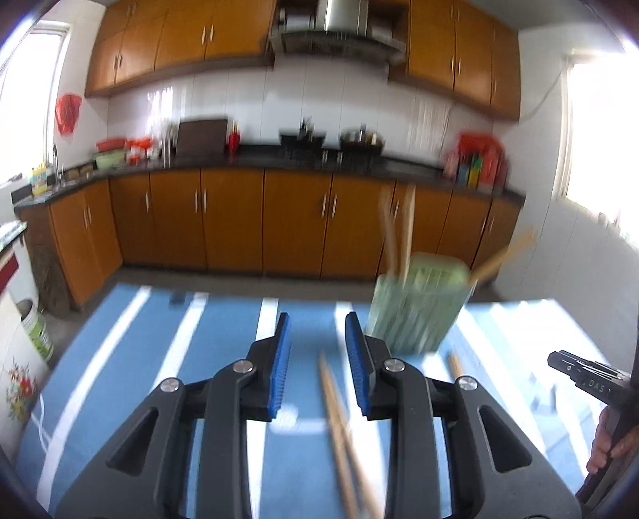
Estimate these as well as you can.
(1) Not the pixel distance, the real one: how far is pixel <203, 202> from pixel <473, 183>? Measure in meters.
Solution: 1.991 m
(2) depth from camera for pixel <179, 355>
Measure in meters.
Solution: 0.300 m
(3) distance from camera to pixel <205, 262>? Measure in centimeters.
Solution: 150.1 cm
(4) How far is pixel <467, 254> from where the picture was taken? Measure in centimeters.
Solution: 159.3 cm
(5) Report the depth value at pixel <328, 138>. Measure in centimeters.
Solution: 169.3 cm
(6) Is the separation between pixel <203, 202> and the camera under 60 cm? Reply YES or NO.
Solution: NO
